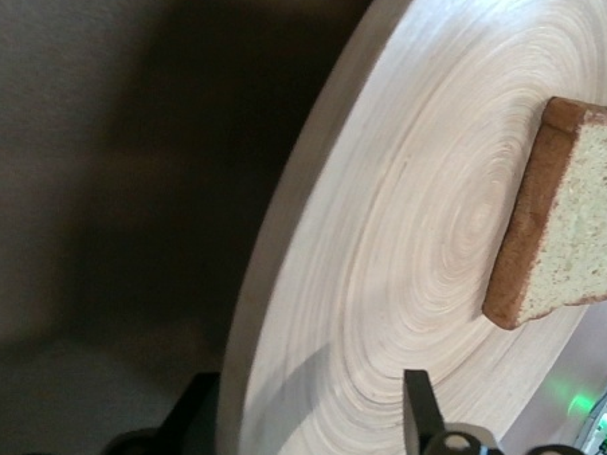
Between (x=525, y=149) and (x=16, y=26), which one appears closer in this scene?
(x=16, y=26)

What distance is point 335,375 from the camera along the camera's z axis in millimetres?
171

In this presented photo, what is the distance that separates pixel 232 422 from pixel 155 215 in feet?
0.17

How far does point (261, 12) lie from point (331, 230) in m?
0.06

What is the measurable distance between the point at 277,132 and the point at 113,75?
0.157 feet

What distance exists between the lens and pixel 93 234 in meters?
0.12

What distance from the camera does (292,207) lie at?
0.302 feet

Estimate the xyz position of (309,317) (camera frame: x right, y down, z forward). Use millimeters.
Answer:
(2, 23, 137)

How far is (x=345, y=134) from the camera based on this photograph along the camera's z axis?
0.09 meters

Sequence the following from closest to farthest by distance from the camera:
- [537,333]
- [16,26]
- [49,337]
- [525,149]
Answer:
[16,26] → [49,337] → [525,149] → [537,333]

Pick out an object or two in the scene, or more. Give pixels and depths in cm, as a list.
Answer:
- plate [450, 141]: 17.3 cm
- bread [604, 215]: 25.2 cm

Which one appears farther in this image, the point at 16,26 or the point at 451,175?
the point at 451,175

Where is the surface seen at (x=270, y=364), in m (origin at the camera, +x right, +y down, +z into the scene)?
(-0.007, 0.029, 0.114)

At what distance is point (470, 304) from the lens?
251 millimetres

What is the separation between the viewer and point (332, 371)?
167 millimetres

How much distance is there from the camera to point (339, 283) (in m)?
0.15

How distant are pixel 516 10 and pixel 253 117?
92mm

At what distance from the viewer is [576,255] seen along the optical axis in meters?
0.26
